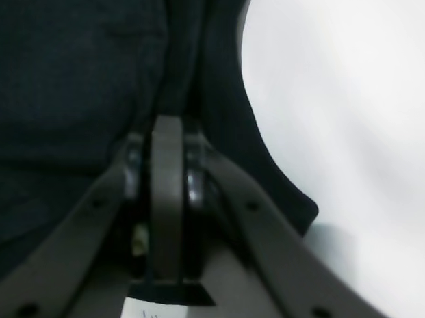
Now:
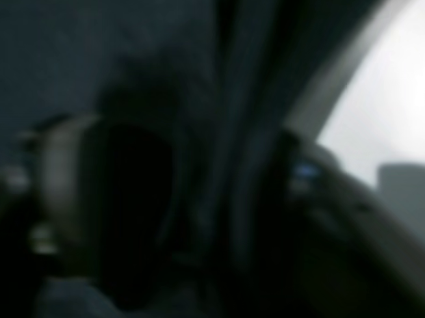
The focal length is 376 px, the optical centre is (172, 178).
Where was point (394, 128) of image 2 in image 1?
[273, 73]
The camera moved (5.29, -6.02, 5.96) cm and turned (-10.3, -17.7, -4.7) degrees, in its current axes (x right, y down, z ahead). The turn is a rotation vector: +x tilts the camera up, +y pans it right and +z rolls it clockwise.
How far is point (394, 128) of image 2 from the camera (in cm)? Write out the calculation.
Match in image 1: (273, 73)
Lens distortion: small
Without the rotation = (273, 73) rotated by (10.3, 17.7, 4.7) degrees = (442, -13)
Shift in y = -13 − 128 = -141 px
Pixels from centre = -13 − 178 = -191 px
Depth = (focal length × move down − pixels from centre × move ahead) / shift = (376 × (-6.02) − (-191) × 5.96) / (-141) = (-2263.52 − (-1138.36)) / (-141) = -1125.16 / (-141) = 8.0 cm
